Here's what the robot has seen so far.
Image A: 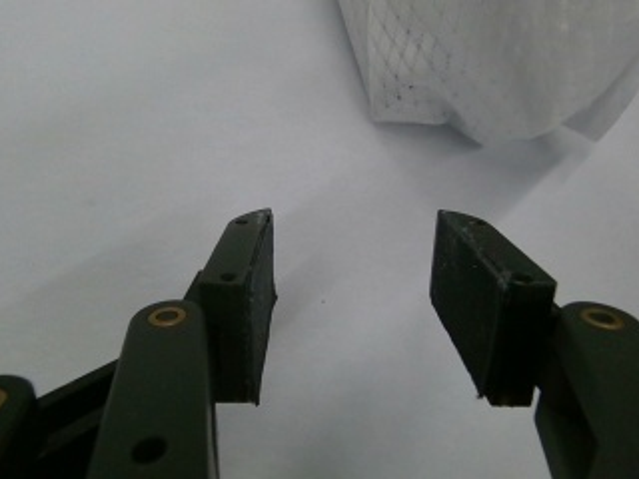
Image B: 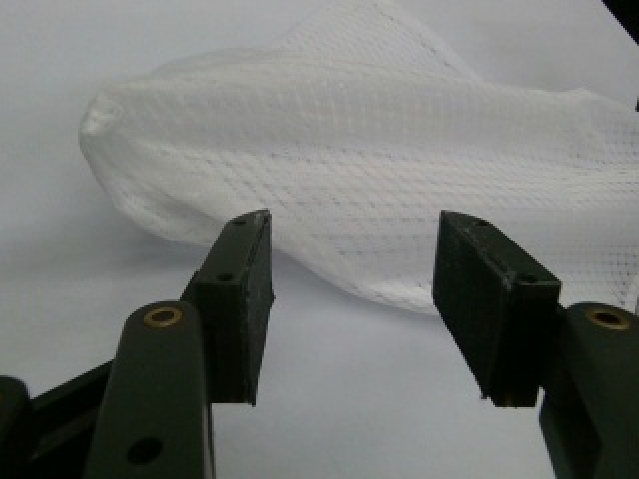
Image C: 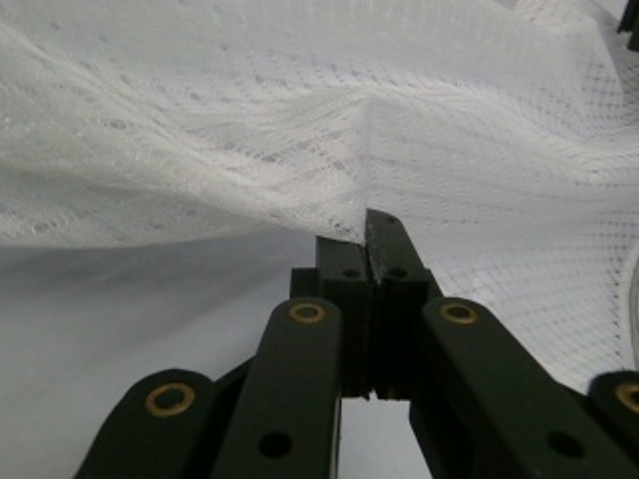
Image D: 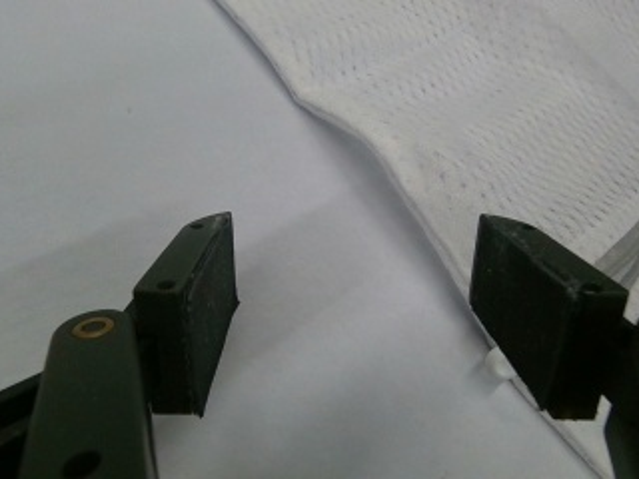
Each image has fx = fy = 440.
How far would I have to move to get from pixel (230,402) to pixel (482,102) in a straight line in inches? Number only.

6.5

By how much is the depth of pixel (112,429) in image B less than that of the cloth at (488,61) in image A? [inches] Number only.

3.8

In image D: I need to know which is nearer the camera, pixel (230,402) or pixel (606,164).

pixel (230,402)

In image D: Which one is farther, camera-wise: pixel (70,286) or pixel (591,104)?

pixel (591,104)

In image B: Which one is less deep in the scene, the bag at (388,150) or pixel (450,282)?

pixel (450,282)

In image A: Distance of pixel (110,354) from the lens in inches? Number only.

4.8

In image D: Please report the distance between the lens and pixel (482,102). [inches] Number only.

7.8

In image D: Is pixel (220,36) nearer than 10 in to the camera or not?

yes

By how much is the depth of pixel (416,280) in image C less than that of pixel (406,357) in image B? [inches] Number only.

4.0

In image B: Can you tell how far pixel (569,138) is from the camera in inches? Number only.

10.7

